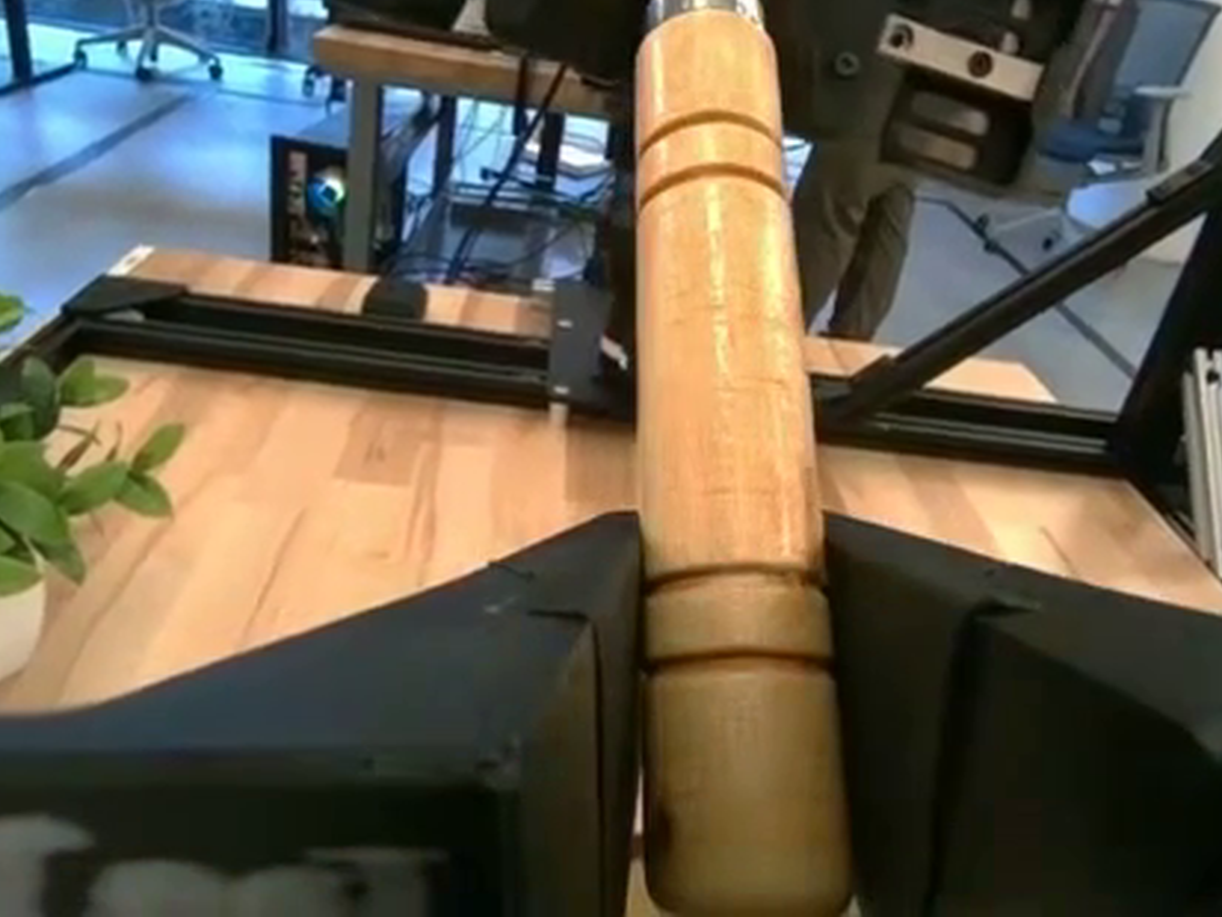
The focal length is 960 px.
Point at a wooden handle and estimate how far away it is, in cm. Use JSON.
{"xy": [732, 696], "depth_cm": 8.5}
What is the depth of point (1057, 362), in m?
3.188
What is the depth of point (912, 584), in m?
0.075
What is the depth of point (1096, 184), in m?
4.265
